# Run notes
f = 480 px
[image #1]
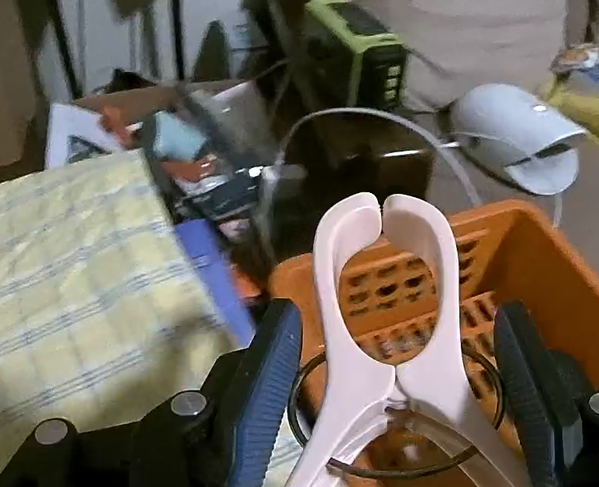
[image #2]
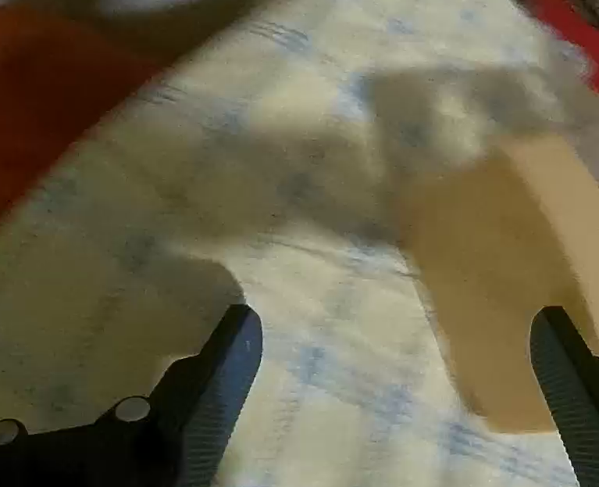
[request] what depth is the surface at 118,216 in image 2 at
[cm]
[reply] The surface at 118,216 in image 2 has a depth from the camera of 11.2 cm.
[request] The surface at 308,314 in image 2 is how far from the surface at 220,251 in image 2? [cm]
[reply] Measured in 3D, the distance from the surface at 220,251 in image 2 to the surface at 308,314 in image 2 is 2.8 cm.
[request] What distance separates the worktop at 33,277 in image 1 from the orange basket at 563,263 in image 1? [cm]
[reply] The worktop at 33,277 in image 1 and the orange basket at 563,263 in image 1 sit about 39.9 cm from each other.
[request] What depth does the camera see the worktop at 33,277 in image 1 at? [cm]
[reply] In camera coordinates, the worktop at 33,277 in image 1 has a depth of 29.9 cm.
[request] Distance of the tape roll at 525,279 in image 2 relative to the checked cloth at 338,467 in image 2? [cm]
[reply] Between the checked cloth at 338,467 in image 2 and the tape roll at 525,279 in image 2, the distance is 6.9 cm.
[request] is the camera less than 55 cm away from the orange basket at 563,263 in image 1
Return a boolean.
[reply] True
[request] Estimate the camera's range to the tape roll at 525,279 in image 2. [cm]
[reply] The tape roll at 525,279 in image 2 has a depth from the camera of 11.1 cm.
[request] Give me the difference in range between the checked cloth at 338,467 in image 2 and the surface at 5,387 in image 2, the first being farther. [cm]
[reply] The additional distance from the camera to the checked cloth at 338,467 in image 2, beyond the surface at 5,387 in image 2, is 2.7 cm.
